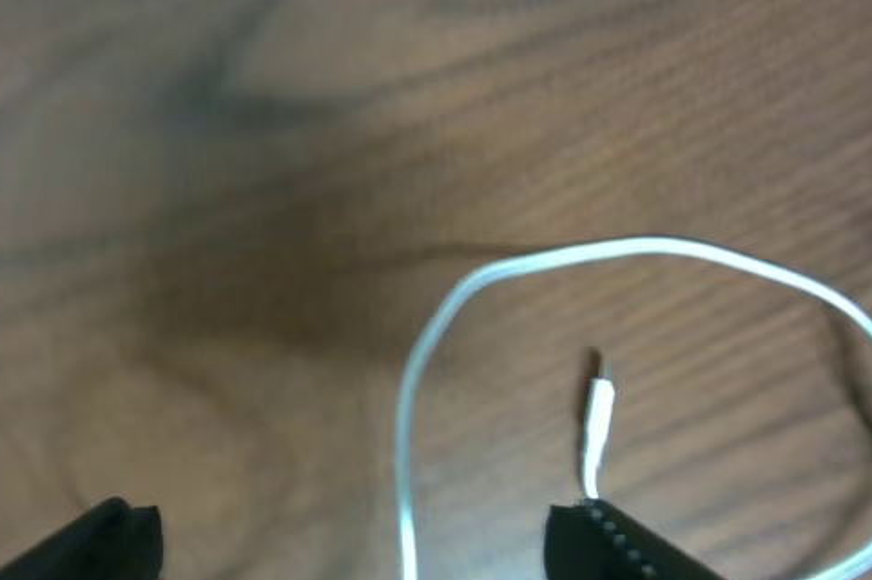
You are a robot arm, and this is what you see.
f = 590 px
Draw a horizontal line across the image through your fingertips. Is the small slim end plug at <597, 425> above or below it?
The small slim end plug at <597, 425> appears above the fingertips in the image.
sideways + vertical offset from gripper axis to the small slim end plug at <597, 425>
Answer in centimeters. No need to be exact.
Aligning the claw with the small slim end plug at <597, 425> in the tool frame takes 8 cm right and 4 cm down.
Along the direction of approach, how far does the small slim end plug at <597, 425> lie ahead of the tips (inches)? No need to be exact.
Along the gripper's pointing direction, the small slim end plug at <597, 425> lies ahead of the fingertips by 3 in.
